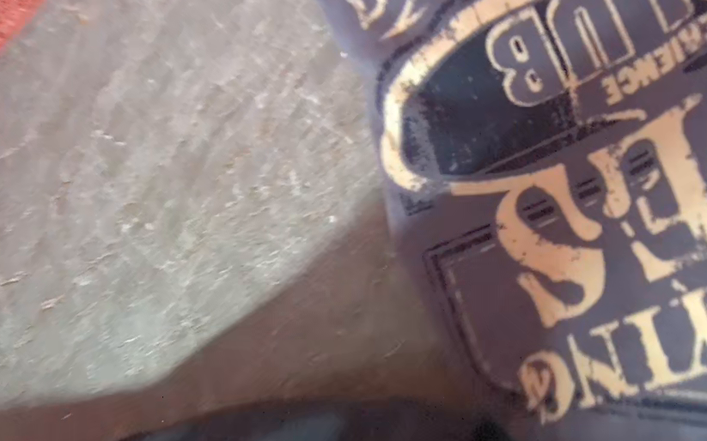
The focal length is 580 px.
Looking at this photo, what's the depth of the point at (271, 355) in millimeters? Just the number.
248

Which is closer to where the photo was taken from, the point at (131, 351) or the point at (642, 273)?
point at (642, 273)

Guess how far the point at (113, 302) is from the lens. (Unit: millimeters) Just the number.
308

